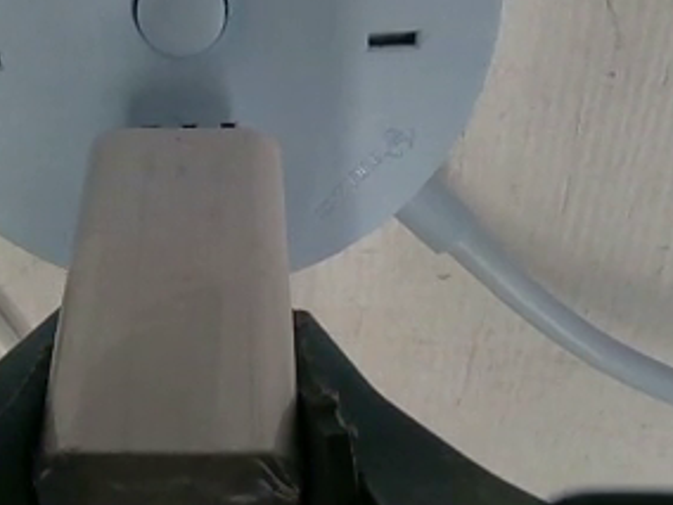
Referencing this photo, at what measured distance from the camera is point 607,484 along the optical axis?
0.233 m

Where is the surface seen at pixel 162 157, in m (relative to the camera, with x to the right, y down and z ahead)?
(-0.024, -0.013, 0.128)

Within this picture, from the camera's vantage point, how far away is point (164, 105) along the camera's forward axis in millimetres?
146

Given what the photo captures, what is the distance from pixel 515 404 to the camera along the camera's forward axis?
219 millimetres

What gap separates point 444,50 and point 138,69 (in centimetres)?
4.8

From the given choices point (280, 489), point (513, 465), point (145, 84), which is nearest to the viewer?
point (280, 489)

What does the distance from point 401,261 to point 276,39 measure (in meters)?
0.069

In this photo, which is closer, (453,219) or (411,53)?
(411,53)

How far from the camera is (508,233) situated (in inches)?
7.81

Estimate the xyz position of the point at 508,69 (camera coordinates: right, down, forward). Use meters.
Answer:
(0.033, -0.035, 0.182)

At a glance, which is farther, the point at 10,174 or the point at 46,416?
the point at 10,174

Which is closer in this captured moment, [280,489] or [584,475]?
[280,489]

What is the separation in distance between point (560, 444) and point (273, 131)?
11.7cm

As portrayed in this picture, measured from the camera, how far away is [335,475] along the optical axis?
0.281 feet

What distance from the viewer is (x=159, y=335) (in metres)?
0.106

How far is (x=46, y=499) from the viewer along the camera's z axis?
0.320 ft

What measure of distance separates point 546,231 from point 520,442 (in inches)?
2.15

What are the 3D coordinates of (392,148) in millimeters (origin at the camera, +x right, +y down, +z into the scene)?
(9, -17, 155)

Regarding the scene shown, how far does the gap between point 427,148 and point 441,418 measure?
0.084m

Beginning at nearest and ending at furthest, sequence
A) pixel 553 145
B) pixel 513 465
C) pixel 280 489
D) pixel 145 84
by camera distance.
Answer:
1. pixel 280 489
2. pixel 145 84
3. pixel 553 145
4. pixel 513 465

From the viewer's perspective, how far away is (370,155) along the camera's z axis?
15.5cm

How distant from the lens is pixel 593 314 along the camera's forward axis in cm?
21.0

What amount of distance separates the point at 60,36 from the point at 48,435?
69mm
